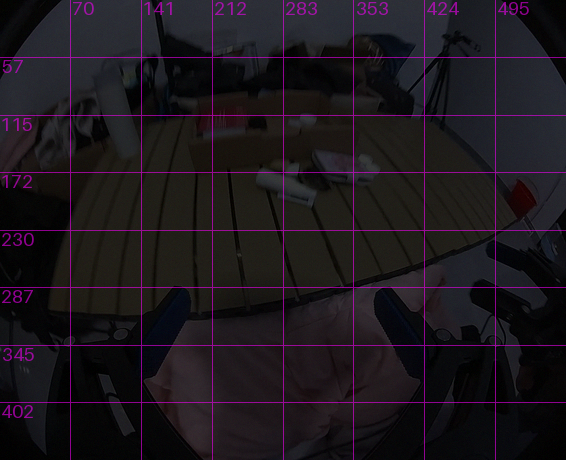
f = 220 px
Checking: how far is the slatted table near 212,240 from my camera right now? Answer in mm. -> Approximately 281 mm.
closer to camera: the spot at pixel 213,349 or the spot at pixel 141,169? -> The spot at pixel 213,349.
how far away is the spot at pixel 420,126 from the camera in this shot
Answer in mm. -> Approximately 609 mm.
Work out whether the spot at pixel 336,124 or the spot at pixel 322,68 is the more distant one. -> The spot at pixel 322,68.
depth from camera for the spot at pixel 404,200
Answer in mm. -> Approximately 356 mm.
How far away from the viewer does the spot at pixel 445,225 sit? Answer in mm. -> Approximately 325 mm.
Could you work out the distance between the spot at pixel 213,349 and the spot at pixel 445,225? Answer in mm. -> Approximately 422 mm.
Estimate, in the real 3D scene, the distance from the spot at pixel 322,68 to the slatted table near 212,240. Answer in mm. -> Approximately 595 mm.
